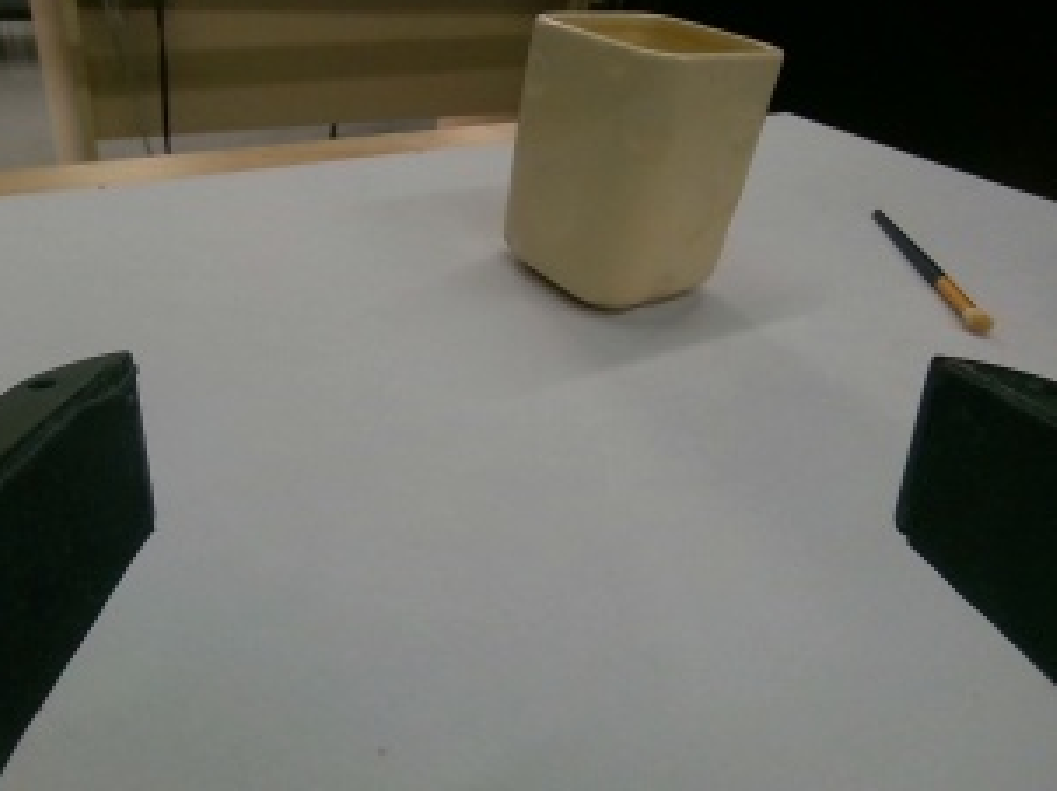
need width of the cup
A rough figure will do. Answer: 10cm
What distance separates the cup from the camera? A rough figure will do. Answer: 28cm
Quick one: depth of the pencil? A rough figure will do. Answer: 35cm
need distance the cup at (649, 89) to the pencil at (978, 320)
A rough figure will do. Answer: 21cm
